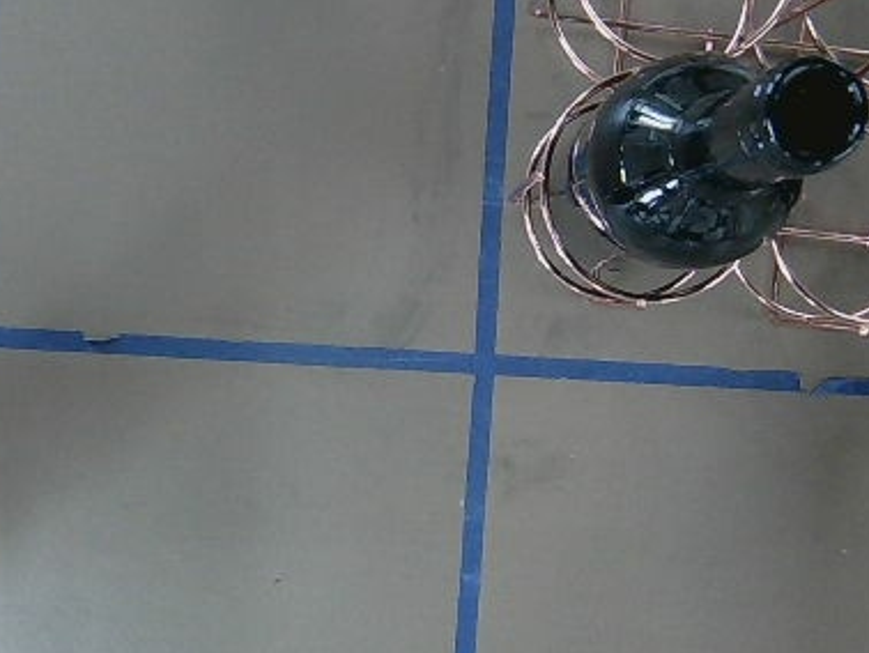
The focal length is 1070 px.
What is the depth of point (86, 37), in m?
0.50
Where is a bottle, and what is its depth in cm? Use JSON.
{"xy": [695, 157], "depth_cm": 31.7}
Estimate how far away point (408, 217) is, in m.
0.51
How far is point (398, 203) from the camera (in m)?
0.51
